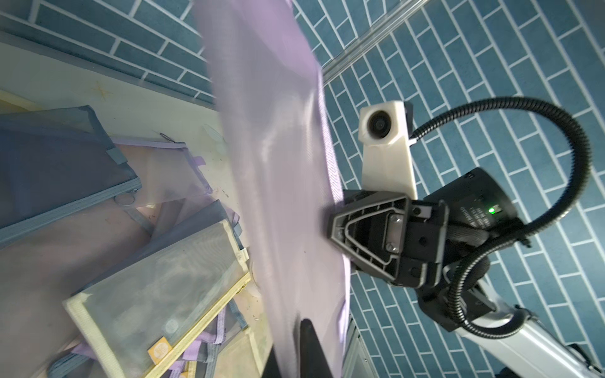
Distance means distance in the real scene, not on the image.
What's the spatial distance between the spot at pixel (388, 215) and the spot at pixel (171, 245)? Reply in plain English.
The segment joining the spot at pixel (388, 215) and the spot at pixel (171, 245) has a length of 29.0 centimeters.
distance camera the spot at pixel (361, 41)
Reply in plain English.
The distance from the camera to the spot at pixel (361, 41) comes out to 62.4 centimeters.
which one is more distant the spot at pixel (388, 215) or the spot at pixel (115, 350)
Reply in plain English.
Between the spot at pixel (388, 215) and the spot at pixel (115, 350), the more distant from the lens is the spot at pixel (115, 350).
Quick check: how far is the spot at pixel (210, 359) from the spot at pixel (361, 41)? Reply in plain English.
The 3D distance between the spot at pixel (210, 359) and the spot at pixel (361, 41) comes to 78.6 centimeters.
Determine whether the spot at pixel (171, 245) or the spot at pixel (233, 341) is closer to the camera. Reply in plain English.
For the spot at pixel (171, 245) versus the spot at pixel (233, 341), closer to the camera is the spot at pixel (171, 245).
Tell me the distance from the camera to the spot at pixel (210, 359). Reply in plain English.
The spot at pixel (210, 359) sits 28.8 centimeters from the camera.
